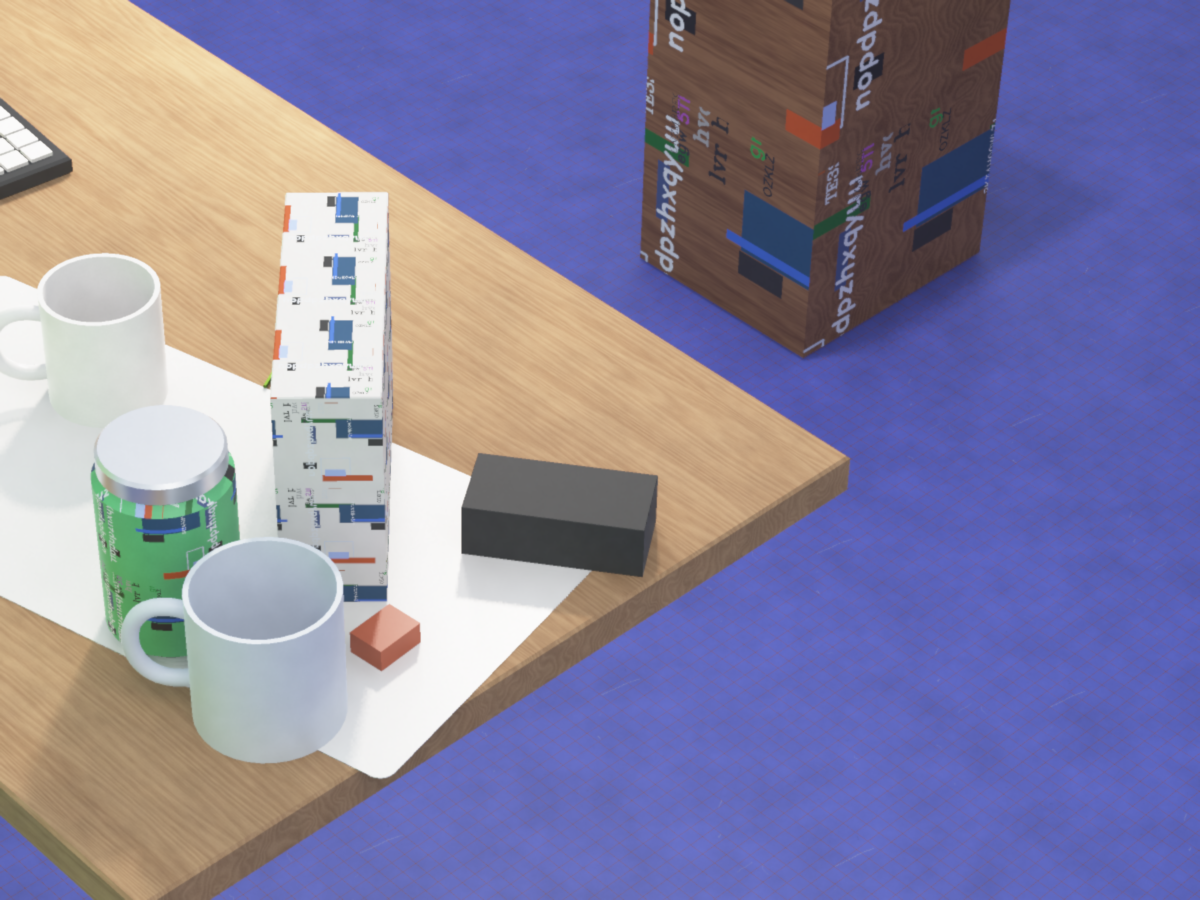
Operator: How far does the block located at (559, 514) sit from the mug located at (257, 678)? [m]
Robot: About 0.24 metres
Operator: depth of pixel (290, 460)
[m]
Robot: About 1.72 metres
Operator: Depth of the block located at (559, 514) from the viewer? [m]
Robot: About 1.80 metres
